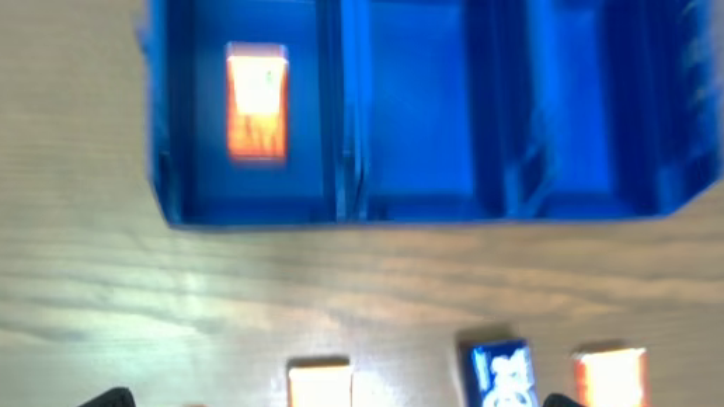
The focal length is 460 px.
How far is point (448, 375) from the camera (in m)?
0.293
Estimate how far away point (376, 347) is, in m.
0.289
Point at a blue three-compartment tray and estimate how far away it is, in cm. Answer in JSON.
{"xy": [486, 110], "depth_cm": 28.0}
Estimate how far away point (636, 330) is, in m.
0.312
